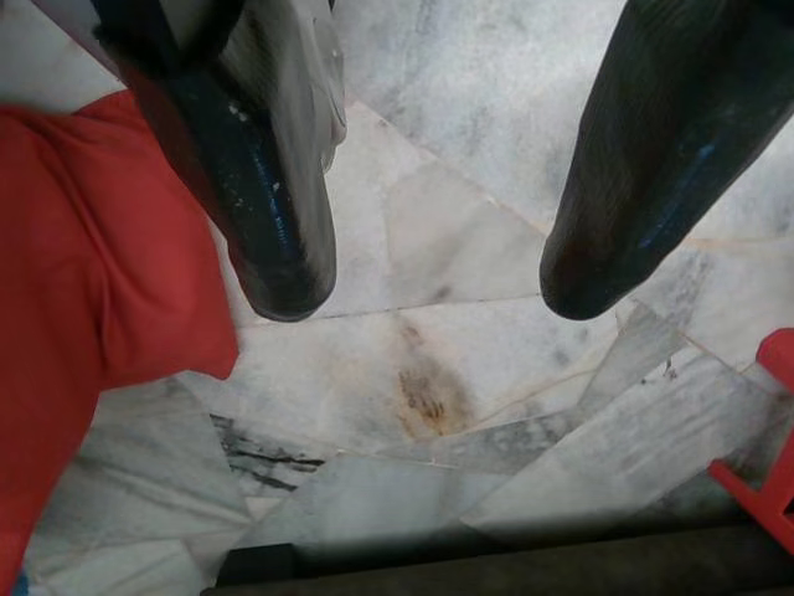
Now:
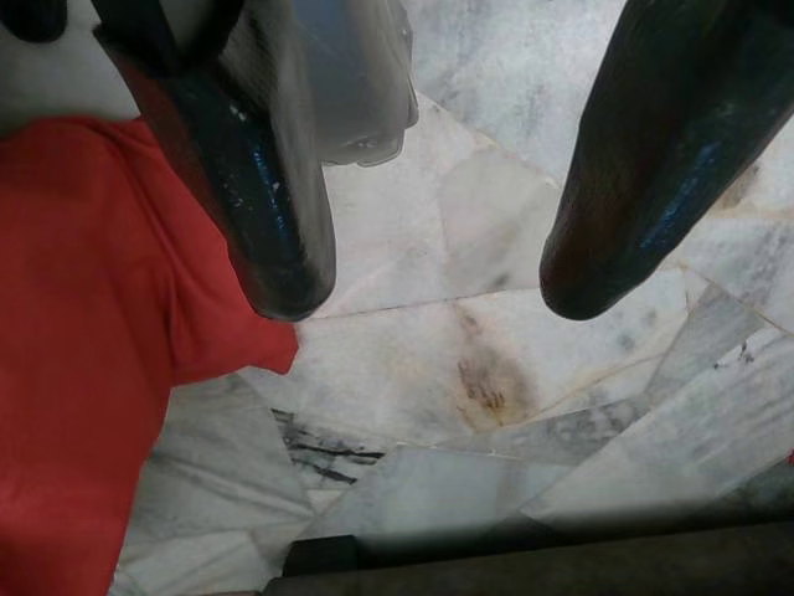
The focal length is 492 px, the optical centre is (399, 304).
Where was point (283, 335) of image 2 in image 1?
[224, 340]
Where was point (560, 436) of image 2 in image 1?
[497, 446]
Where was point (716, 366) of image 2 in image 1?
[643, 382]
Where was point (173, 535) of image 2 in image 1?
[101, 544]
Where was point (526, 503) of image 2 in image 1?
[465, 511]
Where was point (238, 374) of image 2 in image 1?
[176, 378]
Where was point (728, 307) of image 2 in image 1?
[655, 326]
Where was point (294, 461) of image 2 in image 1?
[233, 467]
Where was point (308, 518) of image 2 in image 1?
[245, 526]
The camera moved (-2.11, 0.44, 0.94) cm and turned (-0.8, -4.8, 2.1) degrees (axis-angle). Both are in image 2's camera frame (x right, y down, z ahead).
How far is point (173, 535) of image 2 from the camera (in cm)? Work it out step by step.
In image 1: (101, 544)
Lens distortion: small
With the camera's turn undone = (101, 544) rotated by (0.8, 4.8, -2.1) degrees = (165, 535)
Parallax in x = 165 - 173 = -8 px, too small to triangulate
Depth by eye ≈ 93.1 cm
